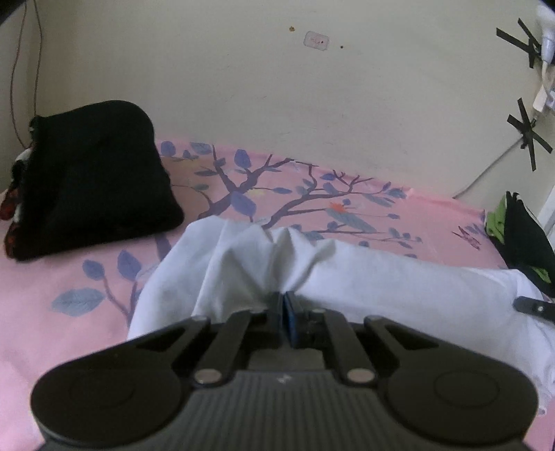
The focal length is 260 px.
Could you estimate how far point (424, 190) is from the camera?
18.91 inches

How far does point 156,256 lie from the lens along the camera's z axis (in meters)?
0.211

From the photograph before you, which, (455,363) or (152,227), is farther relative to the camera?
(152,227)

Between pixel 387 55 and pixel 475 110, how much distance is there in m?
0.215

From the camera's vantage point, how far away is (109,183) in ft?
0.660

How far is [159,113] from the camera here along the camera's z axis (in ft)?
1.228

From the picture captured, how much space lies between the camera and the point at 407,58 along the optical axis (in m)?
0.318

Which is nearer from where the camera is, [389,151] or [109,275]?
[109,275]

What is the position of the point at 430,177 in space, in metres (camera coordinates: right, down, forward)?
(0.299, -0.135, 0.462)

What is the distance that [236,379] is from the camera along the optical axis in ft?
0.200

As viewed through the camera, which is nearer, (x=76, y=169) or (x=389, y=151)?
(x=76, y=169)

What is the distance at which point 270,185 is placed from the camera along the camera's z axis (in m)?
0.369

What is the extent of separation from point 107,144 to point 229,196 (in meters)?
0.164

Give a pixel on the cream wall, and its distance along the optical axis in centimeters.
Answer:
(312, 104), 38.2 centimeters

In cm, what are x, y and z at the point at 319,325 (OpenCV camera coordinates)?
(1.4, 3.2, 10.0)

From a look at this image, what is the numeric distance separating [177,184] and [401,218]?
13.31 inches

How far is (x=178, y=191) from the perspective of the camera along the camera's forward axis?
30.4 cm

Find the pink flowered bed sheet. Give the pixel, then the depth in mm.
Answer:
(69, 278), 165 mm

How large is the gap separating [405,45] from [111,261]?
50.1 cm

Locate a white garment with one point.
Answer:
(364, 278)
